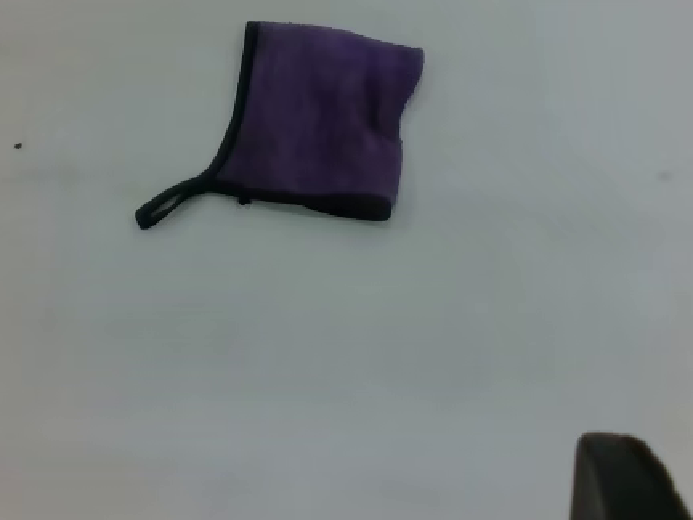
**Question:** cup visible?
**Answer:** No.

